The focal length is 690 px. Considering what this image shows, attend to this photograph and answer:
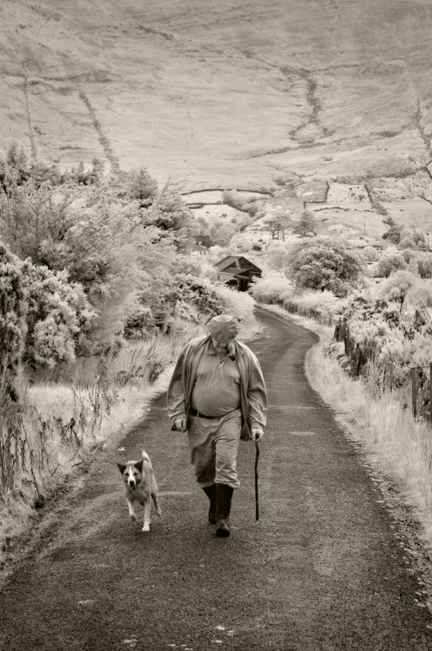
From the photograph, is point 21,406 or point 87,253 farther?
point 87,253

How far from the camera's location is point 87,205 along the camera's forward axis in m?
20.2

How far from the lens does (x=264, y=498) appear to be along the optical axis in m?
7.86

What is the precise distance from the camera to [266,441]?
11422mm

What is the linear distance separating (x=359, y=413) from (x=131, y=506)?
26.3 ft

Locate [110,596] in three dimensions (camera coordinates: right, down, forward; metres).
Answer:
(-0.78, 2.00, 5.09)

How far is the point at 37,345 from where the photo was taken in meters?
14.0

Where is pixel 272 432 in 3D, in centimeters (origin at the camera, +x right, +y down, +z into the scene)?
(100, 189, 1215)

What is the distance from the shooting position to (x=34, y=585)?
5277 millimetres

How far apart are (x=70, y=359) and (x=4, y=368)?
3.26m

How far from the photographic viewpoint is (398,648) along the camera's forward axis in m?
4.46

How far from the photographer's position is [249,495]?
7.98 metres

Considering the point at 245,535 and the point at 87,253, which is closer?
the point at 245,535

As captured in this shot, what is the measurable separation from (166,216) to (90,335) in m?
14.0

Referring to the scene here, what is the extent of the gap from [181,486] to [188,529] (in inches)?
66.2

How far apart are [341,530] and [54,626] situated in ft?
10.4

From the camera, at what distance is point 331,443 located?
1130cm

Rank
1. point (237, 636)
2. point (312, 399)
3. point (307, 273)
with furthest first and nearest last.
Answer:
point (307, 273)
point (312, 399)
point (237, 636)

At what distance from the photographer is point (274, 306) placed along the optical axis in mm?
78938

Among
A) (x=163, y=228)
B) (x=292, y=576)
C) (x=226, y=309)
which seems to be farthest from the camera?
(x=226, y=309)

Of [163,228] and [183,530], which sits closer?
[183,530]

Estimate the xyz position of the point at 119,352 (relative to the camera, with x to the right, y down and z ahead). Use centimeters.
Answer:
(-268, 74, 1920)

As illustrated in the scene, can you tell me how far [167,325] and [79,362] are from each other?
1170 centimetres
